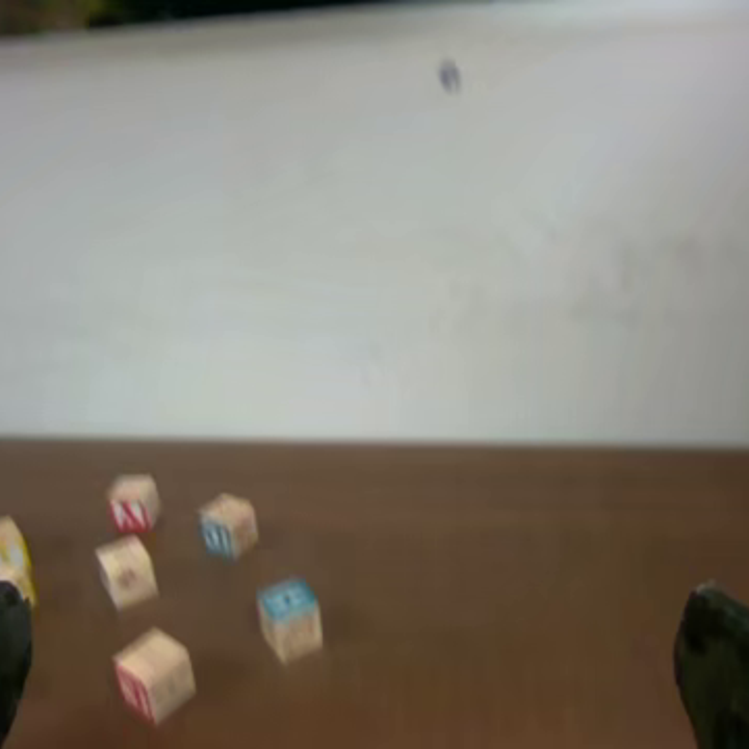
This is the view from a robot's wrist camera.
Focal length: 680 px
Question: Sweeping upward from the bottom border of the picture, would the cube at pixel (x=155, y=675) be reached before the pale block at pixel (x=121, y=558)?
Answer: yes

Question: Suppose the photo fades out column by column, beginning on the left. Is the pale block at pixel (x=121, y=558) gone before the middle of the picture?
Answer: yes

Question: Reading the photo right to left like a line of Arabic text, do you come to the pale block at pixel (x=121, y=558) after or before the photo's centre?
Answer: after

